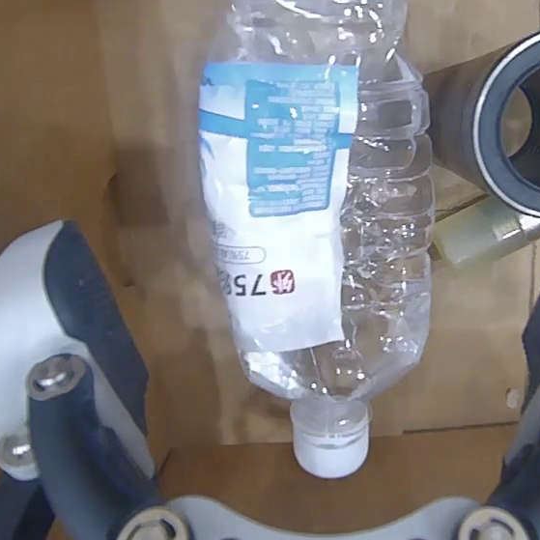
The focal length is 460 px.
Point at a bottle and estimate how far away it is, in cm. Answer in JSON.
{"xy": [309, 35], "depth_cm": 14.4}
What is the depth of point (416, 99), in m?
0.154
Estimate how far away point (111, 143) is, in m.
0.189
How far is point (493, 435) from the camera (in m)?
0.222
